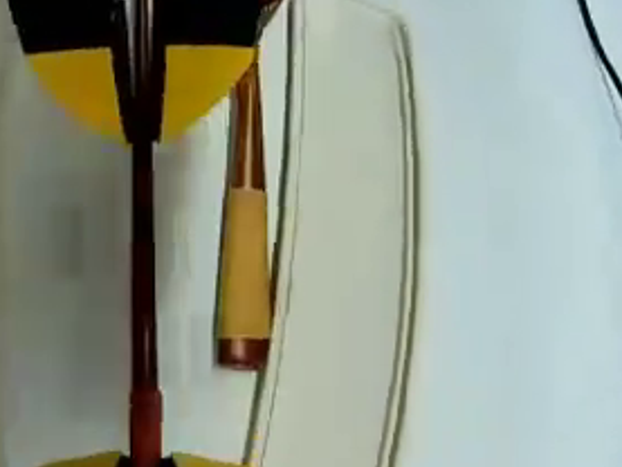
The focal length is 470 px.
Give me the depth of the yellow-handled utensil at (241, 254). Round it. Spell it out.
Fourteen centimetres
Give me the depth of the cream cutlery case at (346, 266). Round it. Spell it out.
Sixteen centimetres
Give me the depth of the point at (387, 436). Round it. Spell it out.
Sixteen centimetres
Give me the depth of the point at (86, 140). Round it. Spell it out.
Thirteen centimetres
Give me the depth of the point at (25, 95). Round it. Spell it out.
Thirteen centimetres
